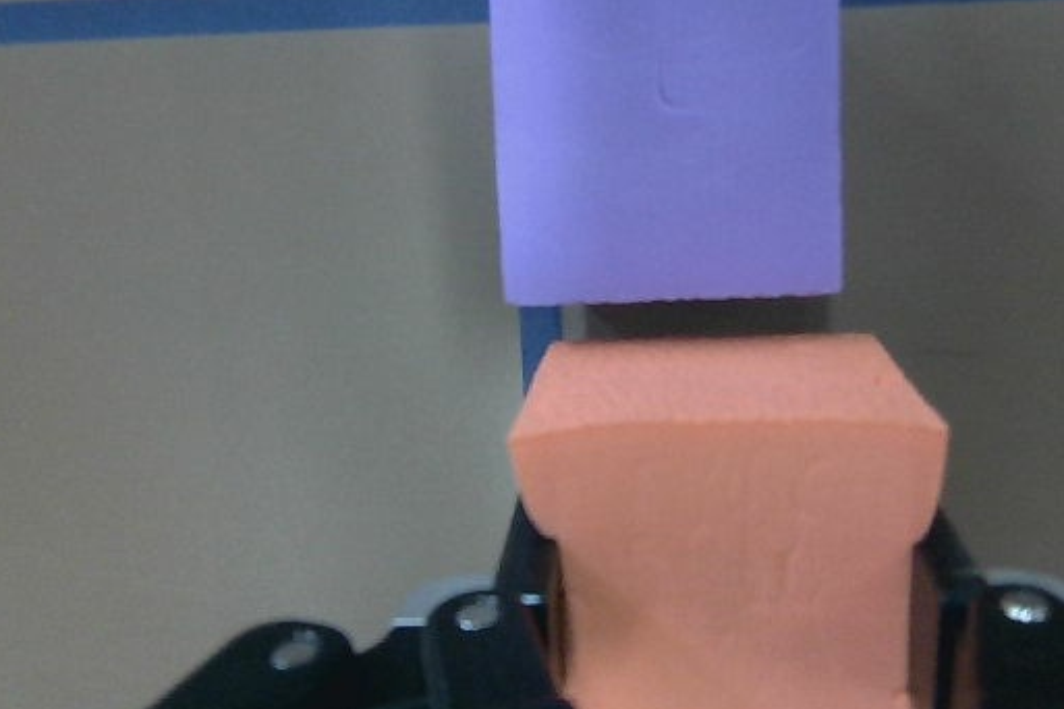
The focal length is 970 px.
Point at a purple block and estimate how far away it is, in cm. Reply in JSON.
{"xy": [664, 73], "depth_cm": 16.3}
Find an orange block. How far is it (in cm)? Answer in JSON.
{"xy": [733, 494], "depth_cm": 13.0}
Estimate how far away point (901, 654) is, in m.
0.134
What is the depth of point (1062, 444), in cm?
23.2
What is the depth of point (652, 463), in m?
0.130
